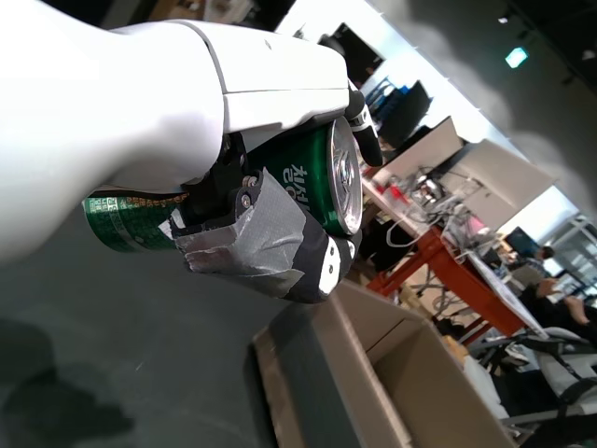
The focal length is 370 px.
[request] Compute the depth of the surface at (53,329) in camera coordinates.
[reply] It's 21.9 centimetres away.
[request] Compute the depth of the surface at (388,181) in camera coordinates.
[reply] It's 164.1 centimetres away.
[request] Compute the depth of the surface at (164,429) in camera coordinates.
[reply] It's 22.3 centimetres away.
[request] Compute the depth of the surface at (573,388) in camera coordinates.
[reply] It's 146.8 centimetres away.
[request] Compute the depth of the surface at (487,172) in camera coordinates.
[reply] It's 167.0 centimetres away.
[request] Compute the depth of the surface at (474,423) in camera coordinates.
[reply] It's 35.0 centimetres away.
